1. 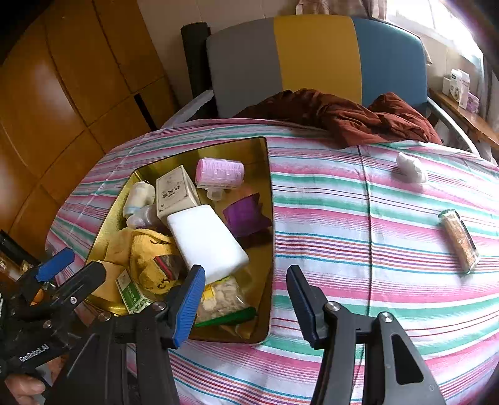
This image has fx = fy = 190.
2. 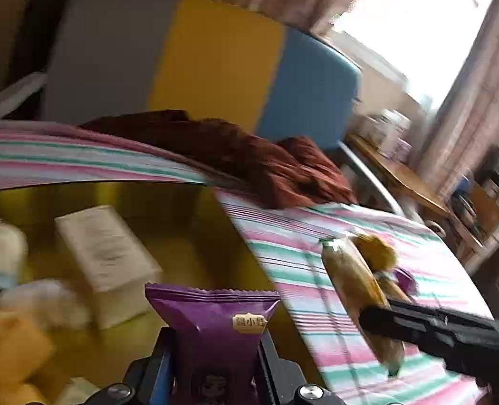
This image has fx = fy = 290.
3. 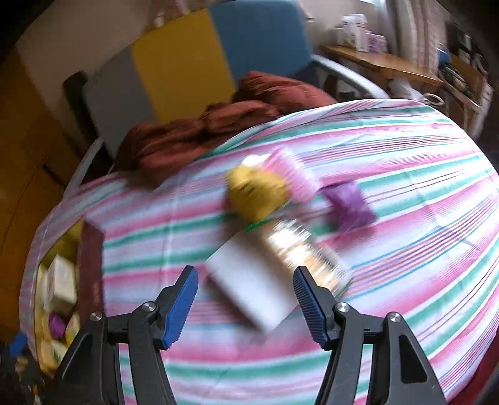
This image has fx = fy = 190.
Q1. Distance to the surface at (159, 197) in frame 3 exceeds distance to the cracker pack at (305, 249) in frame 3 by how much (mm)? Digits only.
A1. 122

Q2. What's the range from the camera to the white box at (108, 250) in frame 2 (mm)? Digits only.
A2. 209

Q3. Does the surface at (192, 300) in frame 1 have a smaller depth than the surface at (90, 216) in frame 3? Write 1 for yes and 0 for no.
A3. 1

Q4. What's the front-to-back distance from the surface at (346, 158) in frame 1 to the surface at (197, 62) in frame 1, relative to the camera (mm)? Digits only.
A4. 513

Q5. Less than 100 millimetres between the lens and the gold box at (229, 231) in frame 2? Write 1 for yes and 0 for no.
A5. 0

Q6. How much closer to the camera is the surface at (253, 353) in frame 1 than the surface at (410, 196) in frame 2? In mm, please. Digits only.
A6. 941

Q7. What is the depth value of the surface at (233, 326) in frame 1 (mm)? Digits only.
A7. 172

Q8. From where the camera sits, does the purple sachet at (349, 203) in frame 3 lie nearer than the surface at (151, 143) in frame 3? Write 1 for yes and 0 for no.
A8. 1

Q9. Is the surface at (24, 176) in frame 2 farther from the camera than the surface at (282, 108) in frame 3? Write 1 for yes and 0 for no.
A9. 0

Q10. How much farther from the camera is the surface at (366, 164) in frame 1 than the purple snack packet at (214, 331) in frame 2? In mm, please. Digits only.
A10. 176

